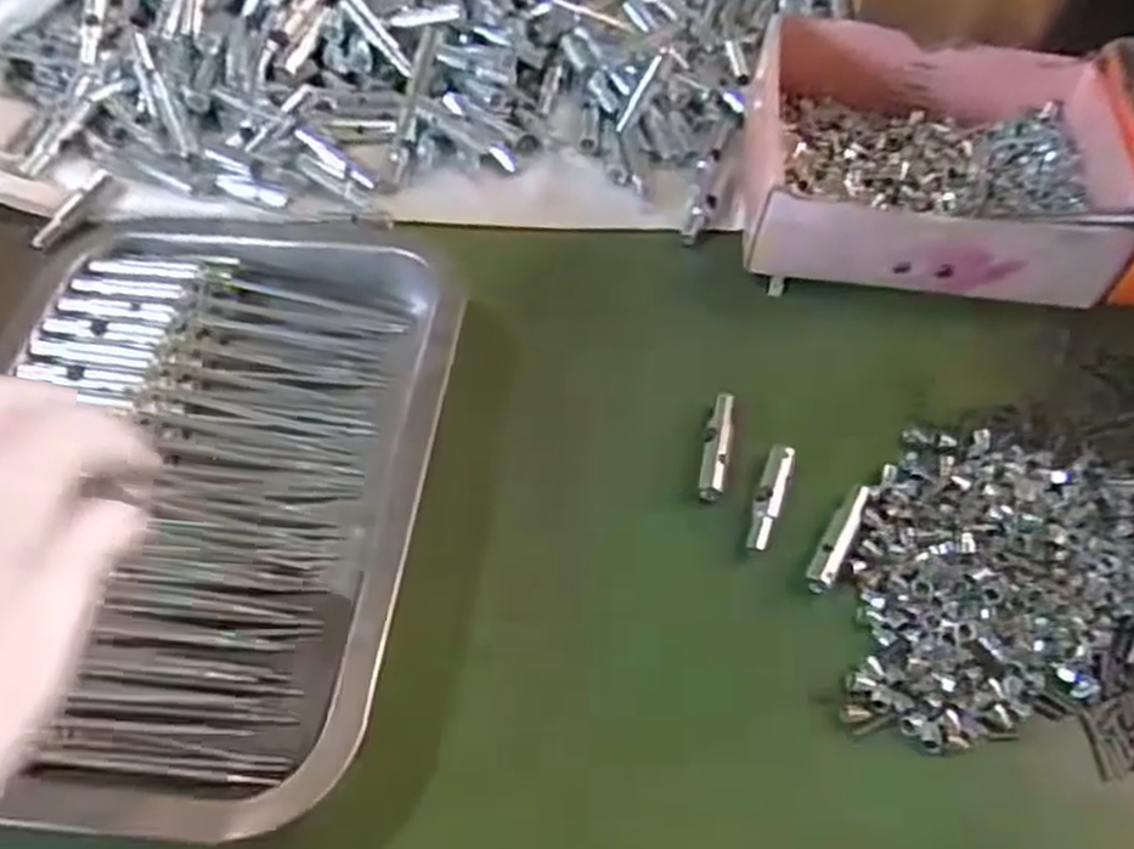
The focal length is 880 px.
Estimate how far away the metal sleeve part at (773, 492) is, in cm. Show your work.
Edge pixels: (784, 445), (752, 551)
Real size ≈ 4.7 cm
Size in pixels = sqrt((784 - 752)^2 + (551 - 445)^2) = 111 px
Distance = focal length * real size / size in pixels = 880 * 4.7 / 111 = 37.3 cm
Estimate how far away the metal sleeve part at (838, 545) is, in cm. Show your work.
Edge pixels: (861, 484), (813, 592)
Real size ≈ 4.8 cm
Size in pixels = sqrt((861 - 813)^2 + (592 - 484)^2) = 118 px
Distance = focal length * real size / size in pixels = 880 * 4.8 / 118 = 35.8 cm
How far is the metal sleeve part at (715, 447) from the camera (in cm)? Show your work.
Edge pixels: (724, 393), (710, 502)
Real size ≈ 4.8 cm
Size in pixels = sqrt((724 - 710)^2 + (502 - 393)^2) = 110 px
Distance = focal length * real size / size in pixels = 880 * 4.8 / 110 = 38.4 cm
